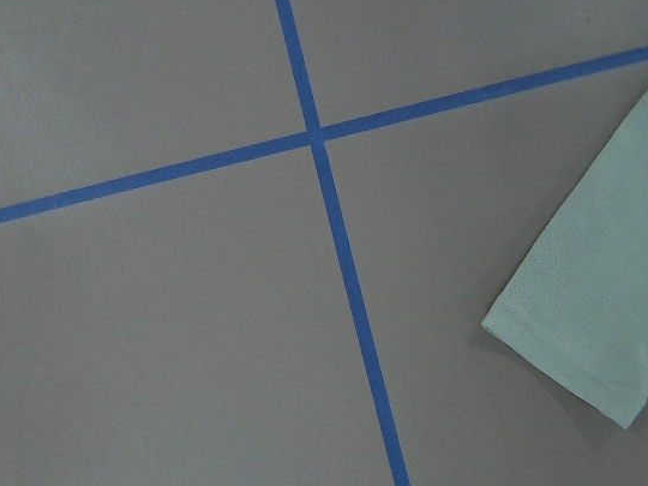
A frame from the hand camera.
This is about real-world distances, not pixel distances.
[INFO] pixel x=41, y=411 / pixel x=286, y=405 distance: 16.6 cm
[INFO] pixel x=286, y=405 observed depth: 37.5 cm
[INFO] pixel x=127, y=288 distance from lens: 38.5 cm
